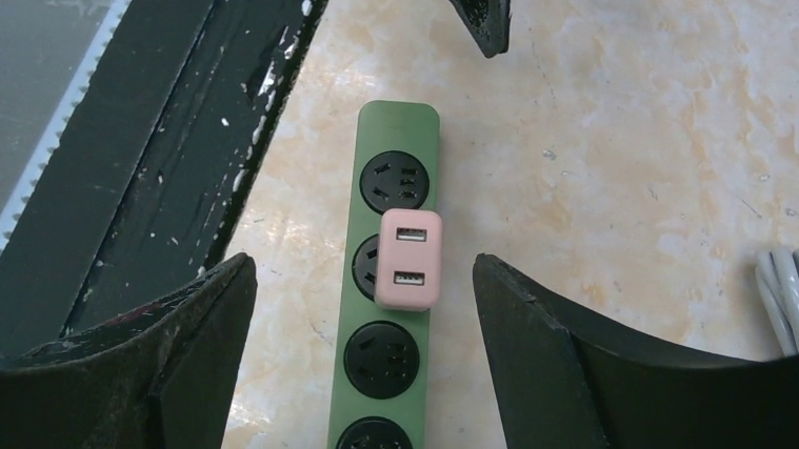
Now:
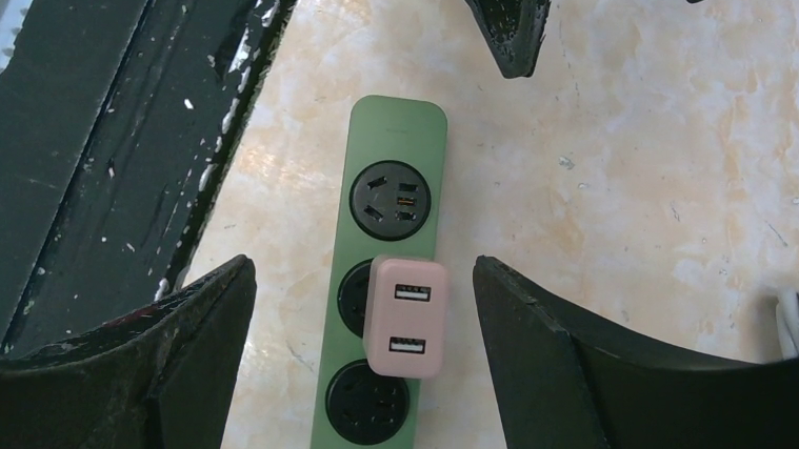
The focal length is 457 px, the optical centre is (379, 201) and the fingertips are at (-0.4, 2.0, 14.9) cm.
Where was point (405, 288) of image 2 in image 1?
[405, 231]
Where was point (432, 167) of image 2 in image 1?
[428, 154]
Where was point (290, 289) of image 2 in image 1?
[311, 273]
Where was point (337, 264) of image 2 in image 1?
[350, 242]
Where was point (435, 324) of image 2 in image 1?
[431, 260]
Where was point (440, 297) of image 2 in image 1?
[435, 237]
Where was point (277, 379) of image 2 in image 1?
[301, 354]
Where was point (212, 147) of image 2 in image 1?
[244, 155]
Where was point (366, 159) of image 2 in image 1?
[372, 150]
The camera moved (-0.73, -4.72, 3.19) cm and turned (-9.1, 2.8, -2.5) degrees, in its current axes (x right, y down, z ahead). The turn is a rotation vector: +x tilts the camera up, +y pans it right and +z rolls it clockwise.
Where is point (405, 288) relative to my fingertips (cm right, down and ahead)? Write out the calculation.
Same point in image 1: (405, 231)
Lens distortion: small
With the camera's turn undone = (405, 231) rotated by (9.1, -2.8, 2.5) degrees = (383, 159)
Disparity in y = 159 − 288 = -129 px
Pixels from centre = 159 − 201 = -42 px
Depth = (focal length × move down − pixels from centre × move ahead) / disparity = (457 × (-4.72) − (-42) × 3.19) / (-129) = (-2157.04 − (-133.98)) / (-129) = -2023.06 / (-129) = 15.7 cm
Right of the camera = (x − centre x) × depth / focal length = (405 − 379) × 15.7 / 457 = 0.9 cm
Down from the camera = (y − centre y) × depth / focal length = (288 − 201) × 15.7 / 457 = 3.0 cm
From the fingertips = (right, down, depth) − fingertips = (0.9, 3.0, 15.7) − (-0.4, 2.0, 14.9) = (1.3, 1.0, 0.8) cm
Between the fingers? maybe
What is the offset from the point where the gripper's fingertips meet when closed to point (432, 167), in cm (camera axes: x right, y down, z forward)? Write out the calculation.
Same point in image 1: (428, 154)
Lens distortion: small
With the camera's turn undone = (428, 154) rotated by (9.1, -2.8, 2.5) degrees = (410, 81)
Disparity in y = 81 − 167 = -86 px
Pixels from centre = 81 − 201 = -120 px
Depth = (focal length × move down − pixels from centre × move ahead) / disparity = (457 × (-4.72) − (-120) × 3.19) / (-86) = (-2157.04 − (-382.8)) / (-86) = -1774.24 / (-86) = 20.6 cm
Right of the camera = (x − centre x) × depth / focal length = (432 − 379) × 20.6 / 457 = 2.4 cm
Down from the camera = (y − centre y) × depth / focal length = (167 − 201) × 20.6 / 457 = -1.5 cm
From the fingertips = (right, down, depth) − fingertips = (2.4, -1.5, 20.6) − (-0.4, 2.0, 14.9) = (2.8, -3.5, 5.7) cm
Between the fingers? no
